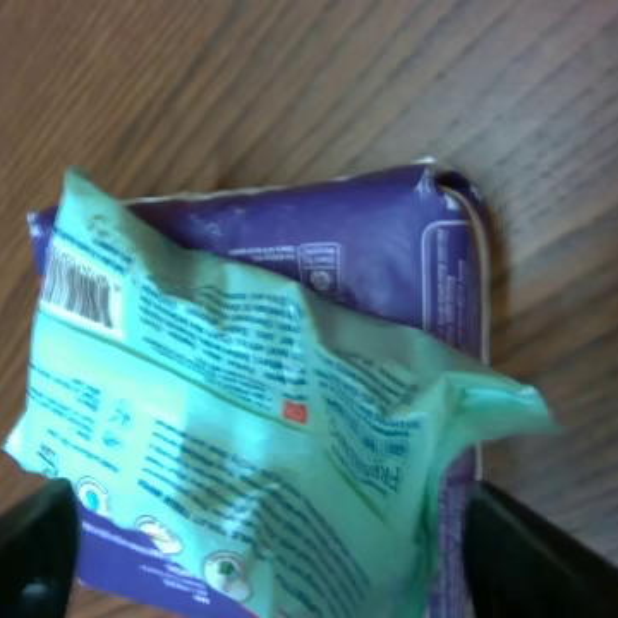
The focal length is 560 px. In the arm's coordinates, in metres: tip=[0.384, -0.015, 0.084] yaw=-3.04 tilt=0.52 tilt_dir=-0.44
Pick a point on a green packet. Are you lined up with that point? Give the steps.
Green packet: at (260, 418)
Going straight down, the gripper lands at: (318, 457)
Error right in the image ≈ -0.012 m
Error up in the image ≈ 0.006 m
Image right, in the arm's axes = (cos(yaw), sin(yaw)) = (cos(-3.04), sin(-3.04)) = (-0.995, -0.101)
Image up, in the arm's axes = (-sin(yaw), cos(yaw)) = (0.101, -0.995)
Move = error right · image right + error up · image up = -0.012 · (-0.995, -0.101) + 0.006 · (0.101, -0.995) = (0.013, -0.005) m
Goal = tip + move = (0.384, -0.015) + (0.013, -0.005) = (0.397, -0.020) m
Distance to move = √(0.013² + (-0.005)²) = 0.014 m
Lined up (within 0.02 m)? 0.014 < 0.02, so yes
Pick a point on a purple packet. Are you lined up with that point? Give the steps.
Purple packet: at (373, 237)
Going straight down, the gripper lands at: (318, 457)
Error right in the image ≈ 0.000 m
Error up in the image ≈ 0.044 m
Image right, in the arm's axes = (cos(yaw), sin(yaw)) = (cos(-3.04), sin(-3.04)) = (-0.995, -0.101)
Image up, in the arm's axes = (-sin(yaw), cos(yaw)) = (0.101, -0.995)
Move = error right · image right + error up · image up = 0.000 · (-0.995, -0.101) + 0.044 · (0.101, -0.995) = (0.004, -0.044) m
Goal = tip + move = (0.384, -0.015) + (0.004, -0.044) = (0.388, -0.059) m
Distance to move = √(0.004² + (-0.044)²) = 0.044 m
Lined up (within 0.02 m)? 0.044 ≥ 0.02, so no
